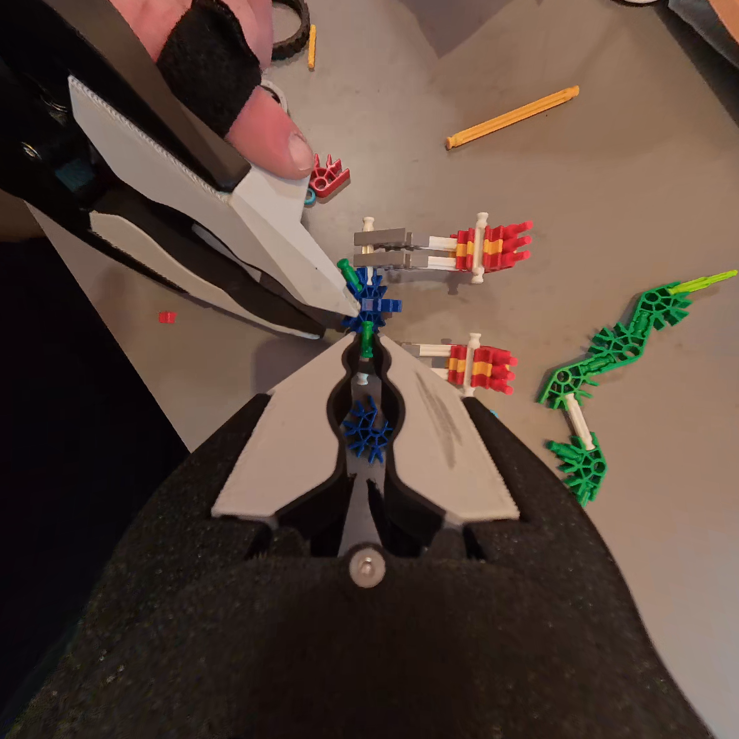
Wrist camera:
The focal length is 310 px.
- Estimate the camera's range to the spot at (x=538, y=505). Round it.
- 7cm from the camera.
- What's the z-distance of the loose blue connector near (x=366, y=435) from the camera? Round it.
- Estimated at 18cm.
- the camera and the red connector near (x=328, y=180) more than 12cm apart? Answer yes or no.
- yes
